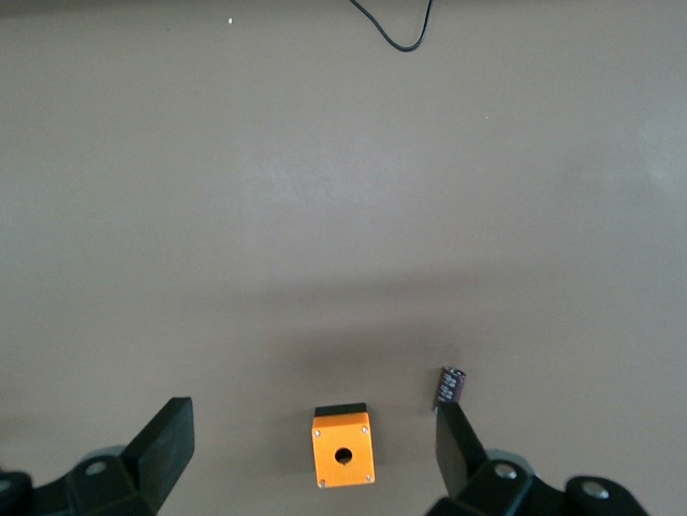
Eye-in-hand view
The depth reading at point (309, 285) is 0.556 m.
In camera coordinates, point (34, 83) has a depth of 0.525 m.
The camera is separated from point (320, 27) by 0.526 m.
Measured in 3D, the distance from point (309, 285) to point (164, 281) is 0.193 m.
